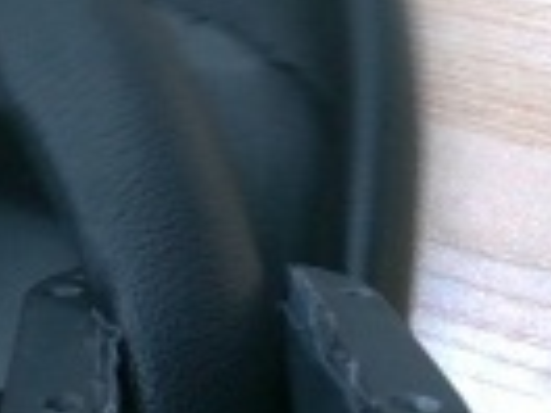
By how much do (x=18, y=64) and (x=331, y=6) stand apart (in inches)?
3.08

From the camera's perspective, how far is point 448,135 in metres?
0.157

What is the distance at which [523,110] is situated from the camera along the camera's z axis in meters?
0.159

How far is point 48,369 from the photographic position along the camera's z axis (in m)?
0.078

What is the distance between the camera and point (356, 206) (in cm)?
14.0

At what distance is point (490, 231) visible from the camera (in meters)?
0.151

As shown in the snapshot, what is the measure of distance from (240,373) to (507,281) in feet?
0.226

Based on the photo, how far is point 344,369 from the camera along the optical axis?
8.2 centimetres

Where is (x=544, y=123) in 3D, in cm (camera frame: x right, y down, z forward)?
(4.2, -1.3, 15.8)

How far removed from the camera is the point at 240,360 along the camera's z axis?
0.090 meters

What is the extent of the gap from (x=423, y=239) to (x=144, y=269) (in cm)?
6.9

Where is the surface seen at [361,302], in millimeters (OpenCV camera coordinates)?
(8, 10, 94)

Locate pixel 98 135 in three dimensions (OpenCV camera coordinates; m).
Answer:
(-0.018, -0.007, 0.092)

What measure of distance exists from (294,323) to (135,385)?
0.060ft

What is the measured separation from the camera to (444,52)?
0.540ft

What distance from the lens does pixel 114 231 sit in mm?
89

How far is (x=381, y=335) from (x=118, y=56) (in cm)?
3.9
